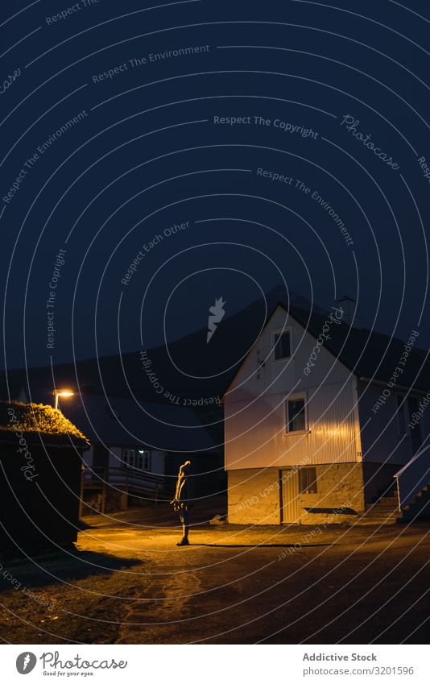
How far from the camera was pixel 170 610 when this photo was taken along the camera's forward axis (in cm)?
805

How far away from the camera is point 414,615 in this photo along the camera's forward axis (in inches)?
256

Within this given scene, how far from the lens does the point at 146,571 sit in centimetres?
1147

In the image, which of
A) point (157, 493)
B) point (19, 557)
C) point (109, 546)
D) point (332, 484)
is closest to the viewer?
point (19, 557)

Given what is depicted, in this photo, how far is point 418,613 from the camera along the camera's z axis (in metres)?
6.58

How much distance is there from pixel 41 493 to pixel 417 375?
19.7 meters

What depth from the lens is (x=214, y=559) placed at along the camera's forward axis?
42.4ft

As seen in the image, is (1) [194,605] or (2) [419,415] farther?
(2) [419,415]

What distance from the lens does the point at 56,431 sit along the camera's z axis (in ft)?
43.9

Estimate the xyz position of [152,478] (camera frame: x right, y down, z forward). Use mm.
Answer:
(-4436, 9731, 42156)

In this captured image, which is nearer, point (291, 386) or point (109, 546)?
point (109, 546)

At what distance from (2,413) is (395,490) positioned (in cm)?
1654

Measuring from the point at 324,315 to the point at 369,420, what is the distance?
846 cm

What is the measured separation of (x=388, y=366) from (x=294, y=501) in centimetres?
717

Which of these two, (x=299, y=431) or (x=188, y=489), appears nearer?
(x=188, y=489)

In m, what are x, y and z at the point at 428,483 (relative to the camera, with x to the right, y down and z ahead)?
(7.61, 5.04, 21.11)

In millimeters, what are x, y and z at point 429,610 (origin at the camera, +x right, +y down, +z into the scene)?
(2416, 3019, 6676)

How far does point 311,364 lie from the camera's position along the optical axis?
83.2 feet

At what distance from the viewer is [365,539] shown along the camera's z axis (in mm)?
15180

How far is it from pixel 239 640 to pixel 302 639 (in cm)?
65

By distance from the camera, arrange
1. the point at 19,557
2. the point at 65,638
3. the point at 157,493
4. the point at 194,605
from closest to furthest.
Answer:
the point at 65,638
the point at 194,605
the point at 19,557
the point at 157,493

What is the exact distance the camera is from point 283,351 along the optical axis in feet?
88.2

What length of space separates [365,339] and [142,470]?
21.3 m
